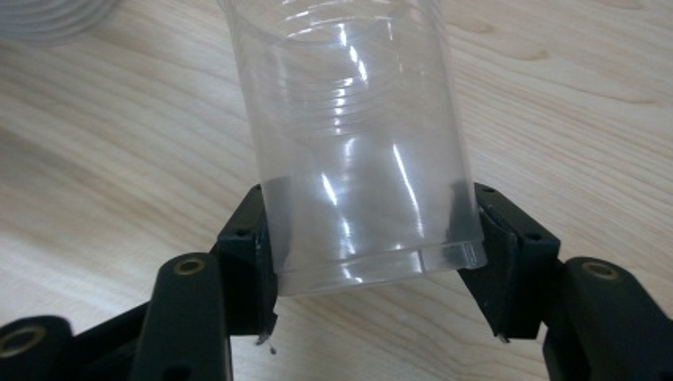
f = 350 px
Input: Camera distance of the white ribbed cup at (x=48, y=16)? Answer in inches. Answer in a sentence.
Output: Looking through the camera, the white ribbed cup at (x=48, y=16) is about 6.1 inches away.
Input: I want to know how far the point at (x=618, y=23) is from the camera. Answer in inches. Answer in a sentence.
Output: From the lens, the point at (x=618, y=23) is about 8.0 inches away.
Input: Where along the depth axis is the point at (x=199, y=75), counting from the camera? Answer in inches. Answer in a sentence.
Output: The point at (x=199, y=75) lies at roughly 6.6 inches from the camera.
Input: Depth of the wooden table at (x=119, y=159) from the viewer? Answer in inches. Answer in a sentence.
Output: The distance from the camera to the wooden table at (x=119, y=159) is 6.1 inches.
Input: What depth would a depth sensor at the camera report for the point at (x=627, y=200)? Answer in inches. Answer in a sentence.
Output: The photo places the point at (x=627, y=200) at a depth of 6.8 inches.
